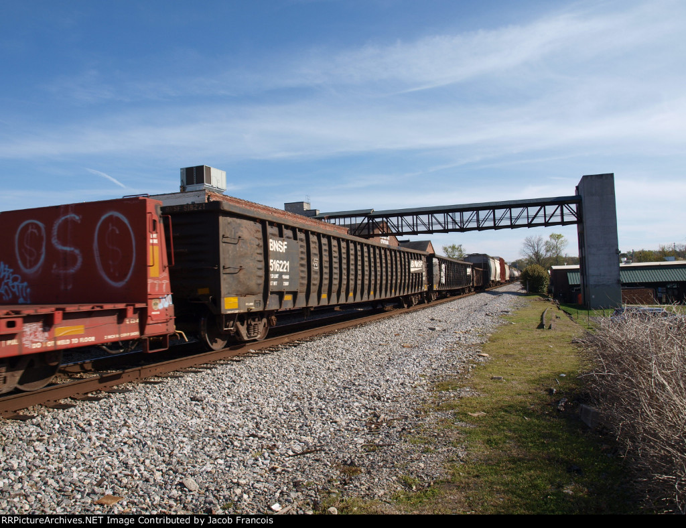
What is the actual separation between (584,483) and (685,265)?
49.1m

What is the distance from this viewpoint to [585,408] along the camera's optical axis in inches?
213

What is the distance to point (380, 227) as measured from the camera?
48188mm

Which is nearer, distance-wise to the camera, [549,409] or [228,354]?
[549,409]

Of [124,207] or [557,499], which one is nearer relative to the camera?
[557,499]

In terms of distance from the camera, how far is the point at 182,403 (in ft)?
20.0

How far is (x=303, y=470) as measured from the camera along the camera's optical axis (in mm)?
4242

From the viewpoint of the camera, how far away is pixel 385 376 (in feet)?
25.8

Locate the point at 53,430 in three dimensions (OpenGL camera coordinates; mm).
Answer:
(-3366, -1934, -5012)

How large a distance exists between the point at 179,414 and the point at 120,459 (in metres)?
1.34

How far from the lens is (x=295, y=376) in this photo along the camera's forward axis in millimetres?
7812

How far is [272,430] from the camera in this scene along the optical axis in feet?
17.2

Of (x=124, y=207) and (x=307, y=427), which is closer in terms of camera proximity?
(x=307, y=427)

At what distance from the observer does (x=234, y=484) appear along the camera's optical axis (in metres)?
3.90

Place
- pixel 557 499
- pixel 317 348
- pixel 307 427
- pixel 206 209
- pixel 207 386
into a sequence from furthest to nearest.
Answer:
pixel 317 348 > pixel 206 209 > pixel 207 386 > pixel 307 427 > pixel 557 499

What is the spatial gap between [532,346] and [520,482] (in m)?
8.20

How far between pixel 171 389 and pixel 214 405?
1085 millimetres

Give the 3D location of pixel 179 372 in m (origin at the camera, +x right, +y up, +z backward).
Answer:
(-2.96, -1.96, -7.80)

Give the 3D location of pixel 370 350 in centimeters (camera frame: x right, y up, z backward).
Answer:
(67, -214, -1072)

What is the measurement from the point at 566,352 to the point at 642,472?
24.3 feet

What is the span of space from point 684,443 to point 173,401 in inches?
229

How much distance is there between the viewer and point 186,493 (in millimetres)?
3721

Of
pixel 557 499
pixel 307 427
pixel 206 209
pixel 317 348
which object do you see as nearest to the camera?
pixel 557 499
